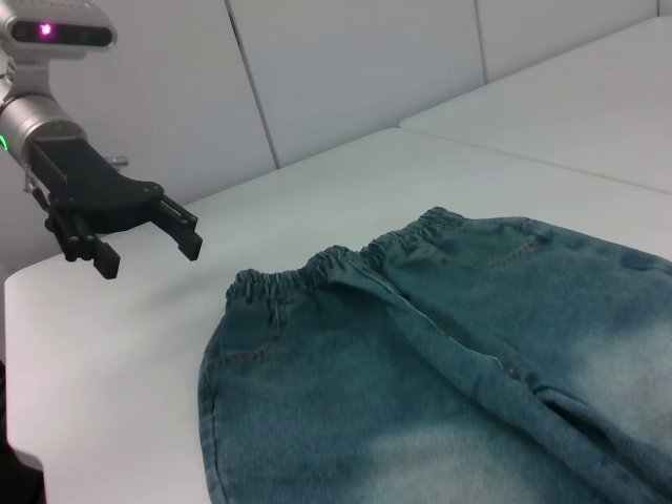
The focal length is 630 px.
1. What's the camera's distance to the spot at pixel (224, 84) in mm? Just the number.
903
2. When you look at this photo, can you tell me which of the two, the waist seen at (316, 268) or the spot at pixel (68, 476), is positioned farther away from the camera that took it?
waist seen at (316, 268)
